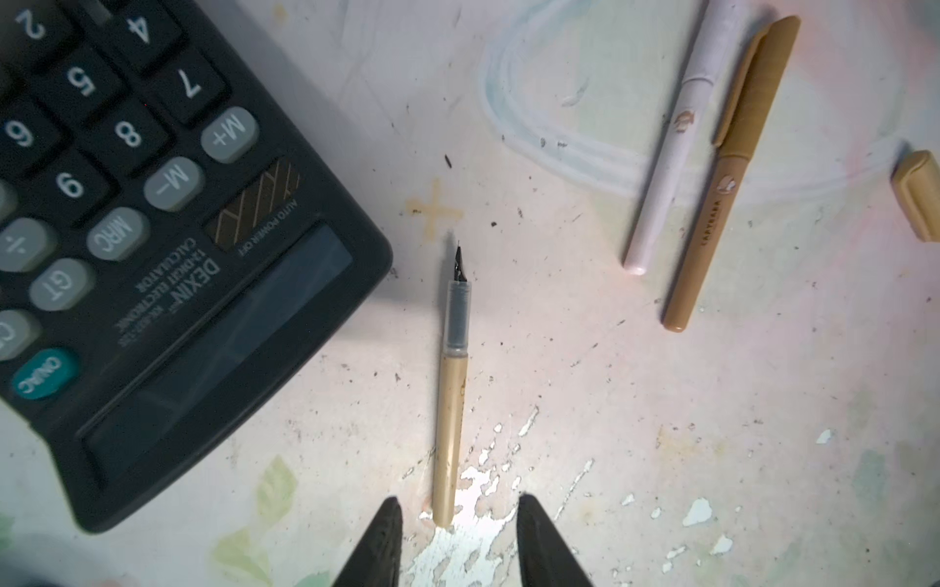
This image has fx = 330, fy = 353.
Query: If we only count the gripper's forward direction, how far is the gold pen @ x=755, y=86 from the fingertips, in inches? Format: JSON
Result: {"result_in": 4.6}
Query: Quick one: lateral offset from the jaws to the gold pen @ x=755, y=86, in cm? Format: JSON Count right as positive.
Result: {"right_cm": 13.9}
